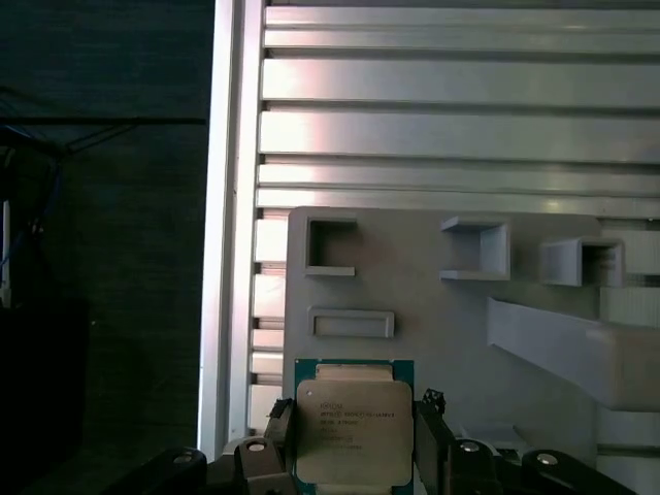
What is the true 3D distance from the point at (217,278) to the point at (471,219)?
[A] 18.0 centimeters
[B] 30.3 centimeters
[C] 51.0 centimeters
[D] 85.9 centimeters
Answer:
[A]
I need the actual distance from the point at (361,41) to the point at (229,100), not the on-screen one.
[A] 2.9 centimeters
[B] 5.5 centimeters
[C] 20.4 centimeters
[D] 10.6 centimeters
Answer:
[D]
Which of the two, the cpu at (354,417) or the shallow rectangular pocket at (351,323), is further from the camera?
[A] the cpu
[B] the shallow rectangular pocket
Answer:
[B]
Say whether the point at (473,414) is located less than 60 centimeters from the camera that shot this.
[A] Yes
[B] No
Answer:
[A]
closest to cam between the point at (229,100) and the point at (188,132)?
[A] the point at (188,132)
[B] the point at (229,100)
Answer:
[B]
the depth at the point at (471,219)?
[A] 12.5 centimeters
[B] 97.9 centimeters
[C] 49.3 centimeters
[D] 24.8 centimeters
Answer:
[D]
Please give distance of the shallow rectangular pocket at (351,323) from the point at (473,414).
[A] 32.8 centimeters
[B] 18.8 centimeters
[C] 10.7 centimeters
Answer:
[C]
